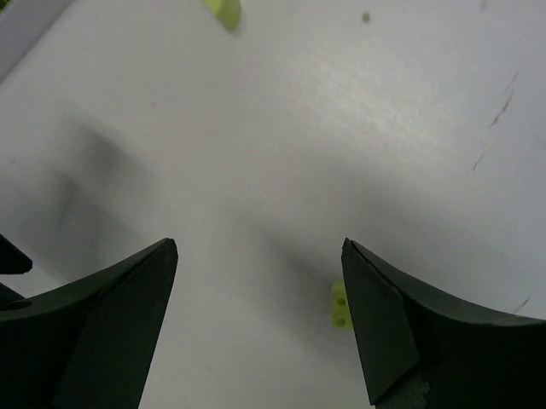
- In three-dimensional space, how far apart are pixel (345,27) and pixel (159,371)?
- 0.355 meters.
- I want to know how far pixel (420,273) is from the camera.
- 0.244 meters.
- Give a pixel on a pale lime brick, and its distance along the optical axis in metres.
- (340,304), 0.250 meters
